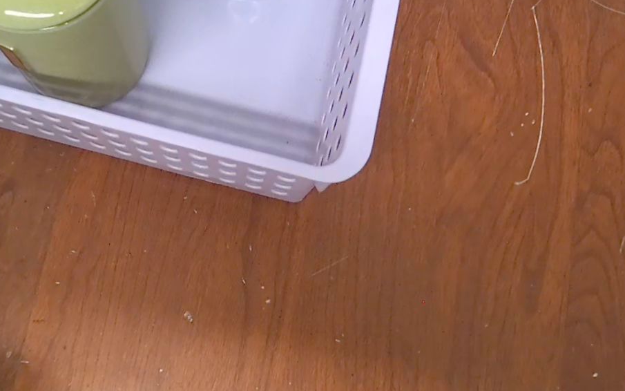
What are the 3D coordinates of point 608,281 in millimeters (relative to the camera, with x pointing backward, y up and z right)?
(-302, -50, 174)

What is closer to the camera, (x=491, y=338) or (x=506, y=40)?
(x=491, y=338)

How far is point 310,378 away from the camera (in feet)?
0.839

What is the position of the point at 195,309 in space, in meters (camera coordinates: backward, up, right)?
(-0.253, -0.060, -0.067)

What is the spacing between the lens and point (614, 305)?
299 mm

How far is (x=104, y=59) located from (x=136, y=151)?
45 millimetres

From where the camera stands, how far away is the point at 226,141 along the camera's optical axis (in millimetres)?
277

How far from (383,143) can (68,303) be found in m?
0.205

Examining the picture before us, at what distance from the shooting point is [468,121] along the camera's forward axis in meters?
0.310

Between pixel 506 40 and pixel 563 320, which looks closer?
pixel 563 320

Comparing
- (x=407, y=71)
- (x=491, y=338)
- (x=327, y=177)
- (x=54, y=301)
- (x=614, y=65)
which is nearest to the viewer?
(x=327, y=177)

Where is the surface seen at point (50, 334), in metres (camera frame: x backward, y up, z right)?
(-0.234, -0.071, -0.145)

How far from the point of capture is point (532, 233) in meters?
0.300

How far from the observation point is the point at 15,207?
246 mm

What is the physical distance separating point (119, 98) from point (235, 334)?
0.146 metres

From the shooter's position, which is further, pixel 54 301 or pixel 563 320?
pixel 563 320

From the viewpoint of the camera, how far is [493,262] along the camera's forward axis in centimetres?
29.1

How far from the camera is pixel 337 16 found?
0.307m

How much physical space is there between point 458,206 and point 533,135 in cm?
6.7

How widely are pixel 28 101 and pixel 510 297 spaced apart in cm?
27.2

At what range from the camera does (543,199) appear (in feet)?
1.007

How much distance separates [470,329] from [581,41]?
0.634 feet

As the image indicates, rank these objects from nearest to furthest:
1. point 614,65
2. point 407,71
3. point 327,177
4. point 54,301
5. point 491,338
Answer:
point 327,177 → point 54,301 → point 491,338 → point 407,71 → point 614,65
